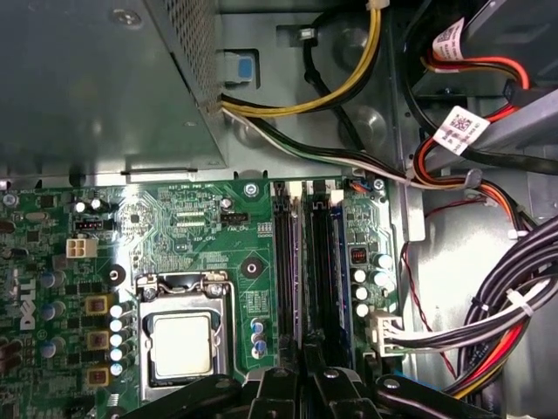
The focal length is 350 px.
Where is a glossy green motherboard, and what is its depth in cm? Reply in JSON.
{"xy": [201, 228], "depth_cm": 19.3}
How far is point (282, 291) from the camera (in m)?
0.18
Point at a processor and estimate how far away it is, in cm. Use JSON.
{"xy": [180, 345], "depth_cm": 18.1}
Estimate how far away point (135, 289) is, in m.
0.19
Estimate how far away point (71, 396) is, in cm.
18.2
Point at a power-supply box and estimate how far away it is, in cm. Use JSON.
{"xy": [95, 88], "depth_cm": 9.7}
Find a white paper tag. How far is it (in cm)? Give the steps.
Location: (458, 129)
Opposite edges: (445, 119), (474, 140)
Size in the image = sqrt((474 - 445)^2 + (140 - 119)^2) = 36 px
Physical size: about 1.3 cm
Depth = focal length * physical size / size in the image = 350 * 1.3 / 36 = 12.6 cm
